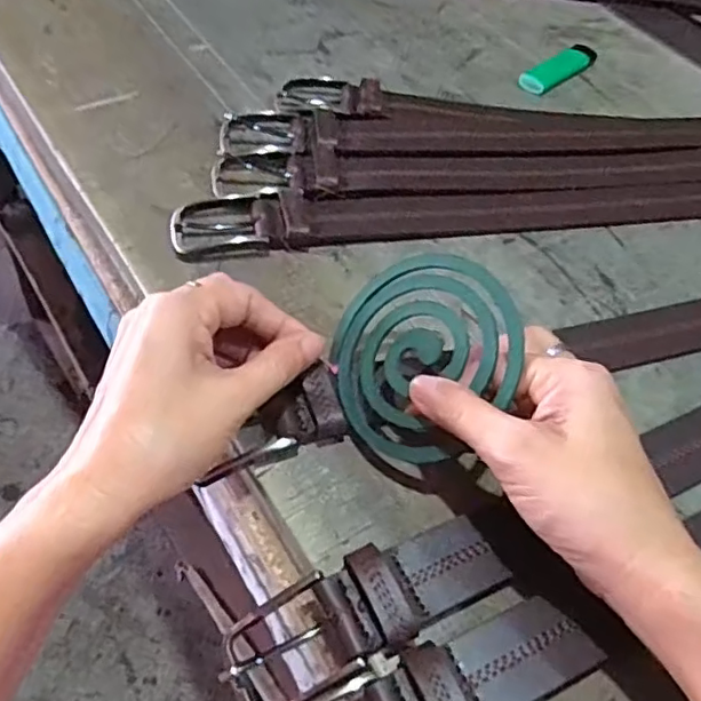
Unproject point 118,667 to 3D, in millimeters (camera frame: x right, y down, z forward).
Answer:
(-354, 483, 1014)

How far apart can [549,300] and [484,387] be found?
0.430 ft

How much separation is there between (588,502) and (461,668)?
82 millimetres

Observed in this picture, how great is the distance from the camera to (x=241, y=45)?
553 mm

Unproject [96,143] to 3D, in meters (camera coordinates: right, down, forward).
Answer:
(-0.168, -0.137, 0.458)

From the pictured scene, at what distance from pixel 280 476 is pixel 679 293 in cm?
26.9

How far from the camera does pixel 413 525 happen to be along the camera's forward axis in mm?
300

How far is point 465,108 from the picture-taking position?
1.697 feet

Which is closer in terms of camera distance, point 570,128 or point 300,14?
point 570,128

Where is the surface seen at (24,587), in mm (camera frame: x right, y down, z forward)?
(-112, 81, 230)

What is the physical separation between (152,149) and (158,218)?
0.226ft

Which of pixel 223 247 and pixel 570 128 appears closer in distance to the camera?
pixel 223 247

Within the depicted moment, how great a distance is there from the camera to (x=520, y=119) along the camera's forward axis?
1.705ft

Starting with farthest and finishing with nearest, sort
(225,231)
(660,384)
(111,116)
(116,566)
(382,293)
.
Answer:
(116,566), (111,116), (225,231), (660,384), (382,293)

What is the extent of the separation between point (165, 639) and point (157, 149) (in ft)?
2.750

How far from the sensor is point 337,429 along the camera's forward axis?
319mm

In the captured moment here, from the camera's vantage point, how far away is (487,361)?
0.969ft

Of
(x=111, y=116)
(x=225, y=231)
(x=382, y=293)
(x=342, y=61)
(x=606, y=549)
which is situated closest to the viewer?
(x=606, y=549)

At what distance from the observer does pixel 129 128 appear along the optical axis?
1.544 feet

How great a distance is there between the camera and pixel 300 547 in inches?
11.51

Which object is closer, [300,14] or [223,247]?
[223,247]

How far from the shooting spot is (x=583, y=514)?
9.41 inches

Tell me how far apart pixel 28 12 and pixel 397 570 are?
20.97 inches
